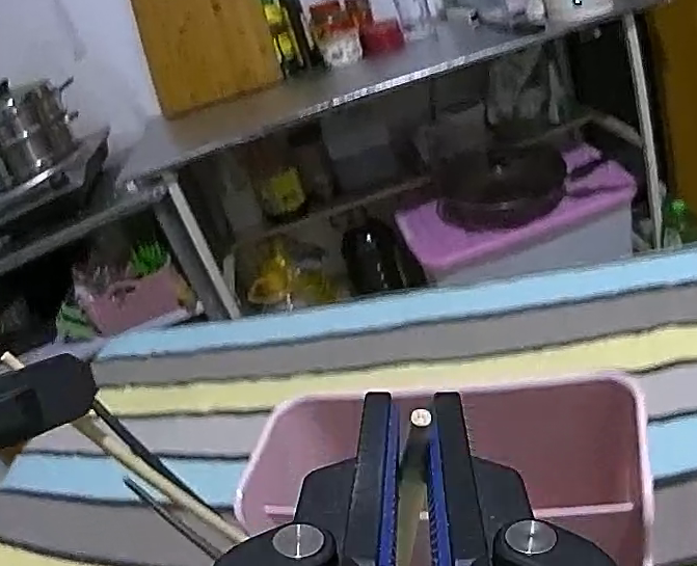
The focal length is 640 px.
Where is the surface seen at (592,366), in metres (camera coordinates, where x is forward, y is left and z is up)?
(0.423, -0.170, -0.060)

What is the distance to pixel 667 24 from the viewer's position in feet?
4.215

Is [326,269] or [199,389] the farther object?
[326,269]

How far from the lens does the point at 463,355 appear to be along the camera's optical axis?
484 millimetres

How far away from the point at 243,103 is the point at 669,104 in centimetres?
102.4

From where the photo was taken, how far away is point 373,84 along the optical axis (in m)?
1.192

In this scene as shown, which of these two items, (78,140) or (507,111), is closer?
(78,140)

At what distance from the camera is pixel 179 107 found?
1.531 m

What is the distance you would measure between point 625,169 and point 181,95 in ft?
3.656

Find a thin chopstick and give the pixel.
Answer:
(418,416)

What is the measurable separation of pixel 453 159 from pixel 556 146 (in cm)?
27.3

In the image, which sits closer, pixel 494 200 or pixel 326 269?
pixel 494 200

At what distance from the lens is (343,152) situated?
155.5 centimetres

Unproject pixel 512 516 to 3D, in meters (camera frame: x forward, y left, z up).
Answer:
(0.086, -0.023, -0.034)

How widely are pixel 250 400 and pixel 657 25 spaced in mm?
1305

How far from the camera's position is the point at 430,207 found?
157.1 centimetres

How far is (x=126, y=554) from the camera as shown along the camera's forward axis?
0.401m

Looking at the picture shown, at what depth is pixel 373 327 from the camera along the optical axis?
1.832 ft
